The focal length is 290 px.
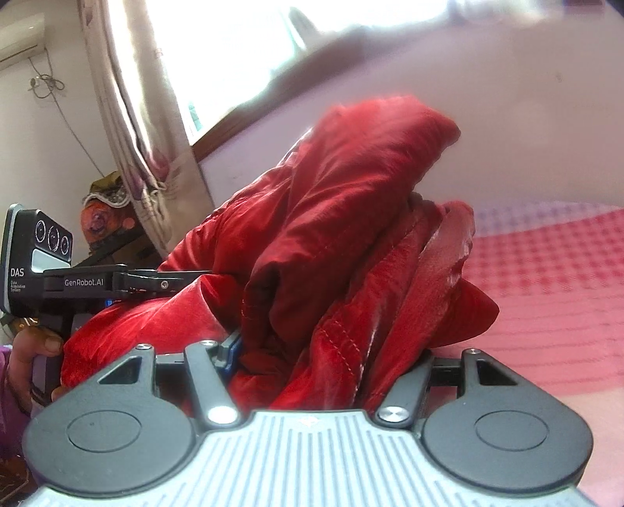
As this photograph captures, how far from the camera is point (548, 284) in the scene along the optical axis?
207 millimetres

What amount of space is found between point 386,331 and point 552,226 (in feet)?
1.170

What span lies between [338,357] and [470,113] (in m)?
0.401

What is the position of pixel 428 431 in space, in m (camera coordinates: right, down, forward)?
(0.024, 0.035, 0.046)

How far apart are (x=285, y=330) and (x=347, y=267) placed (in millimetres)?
29

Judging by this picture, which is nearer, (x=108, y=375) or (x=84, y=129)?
(x=108, y=375)

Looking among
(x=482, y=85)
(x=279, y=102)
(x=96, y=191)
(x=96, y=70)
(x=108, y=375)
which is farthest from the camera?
(x=96, y=191)

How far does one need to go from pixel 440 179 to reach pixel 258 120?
16.35 inches

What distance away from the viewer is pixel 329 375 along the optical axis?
0.245ft

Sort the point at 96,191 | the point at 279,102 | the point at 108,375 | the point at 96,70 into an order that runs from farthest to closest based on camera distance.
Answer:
the point at 96,191 > the point at 96,70 > the point at 279,102 > the point at 108,375

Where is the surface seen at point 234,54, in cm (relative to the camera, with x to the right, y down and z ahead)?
(-20.0, -55.2, 63.9)

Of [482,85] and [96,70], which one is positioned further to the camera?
[96,70]

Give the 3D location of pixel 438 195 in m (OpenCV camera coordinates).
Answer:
(0.206, -0.092, 0.414)

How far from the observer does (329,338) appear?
81 millimetres

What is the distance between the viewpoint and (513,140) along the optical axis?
11.67 inches

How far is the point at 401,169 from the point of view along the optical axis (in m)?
0.082

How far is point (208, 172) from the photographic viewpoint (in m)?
0.810

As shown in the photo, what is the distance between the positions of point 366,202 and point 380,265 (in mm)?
19

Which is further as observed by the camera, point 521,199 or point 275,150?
point 275,150

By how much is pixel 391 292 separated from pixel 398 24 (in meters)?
0.464

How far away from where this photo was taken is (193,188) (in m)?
0.832

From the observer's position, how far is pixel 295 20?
497mm

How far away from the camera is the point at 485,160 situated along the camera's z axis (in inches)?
13.32
